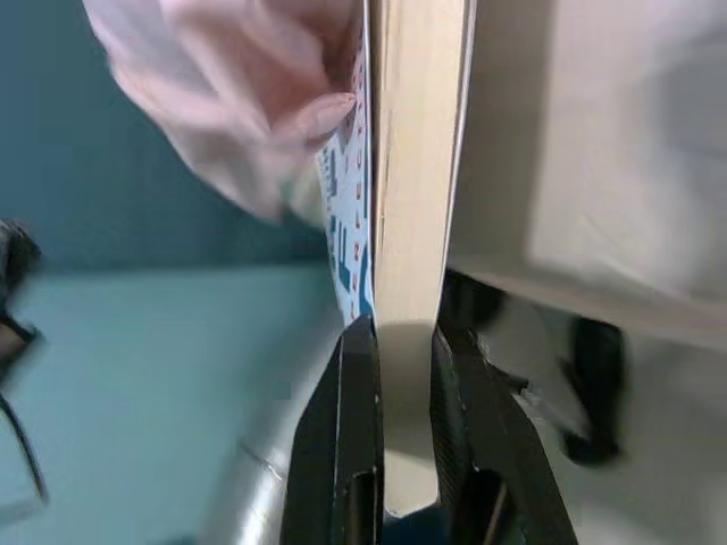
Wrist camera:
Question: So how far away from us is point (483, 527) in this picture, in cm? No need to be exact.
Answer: 7 centimeters

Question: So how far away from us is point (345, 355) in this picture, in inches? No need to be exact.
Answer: 3 inches

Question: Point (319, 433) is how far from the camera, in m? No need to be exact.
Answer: 0.07 meters

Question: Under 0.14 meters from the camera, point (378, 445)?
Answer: yes

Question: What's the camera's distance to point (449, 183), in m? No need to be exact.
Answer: 0.09 meters

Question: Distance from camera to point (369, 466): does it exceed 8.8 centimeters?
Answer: no

